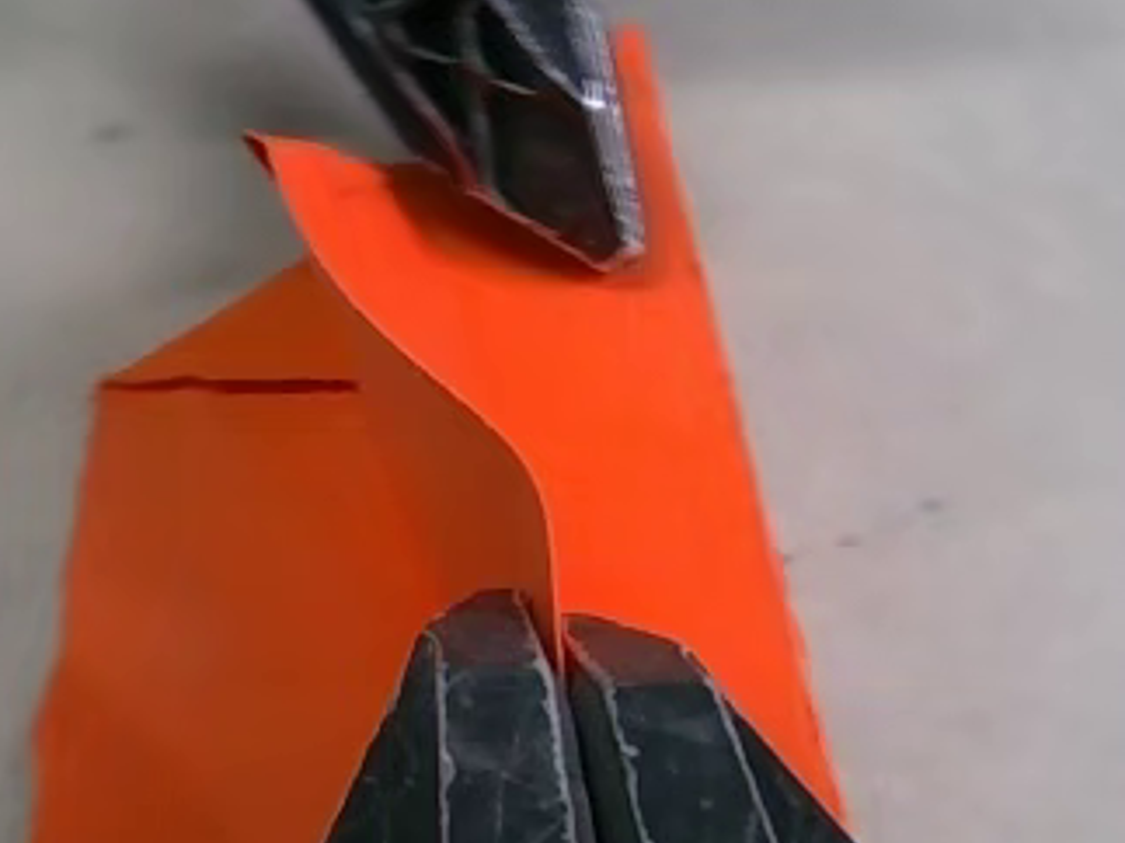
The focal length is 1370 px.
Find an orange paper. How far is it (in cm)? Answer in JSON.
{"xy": [315, 506], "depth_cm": 14.0}
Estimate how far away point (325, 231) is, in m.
0.14
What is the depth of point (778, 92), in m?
0.20
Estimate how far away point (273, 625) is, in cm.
13.1
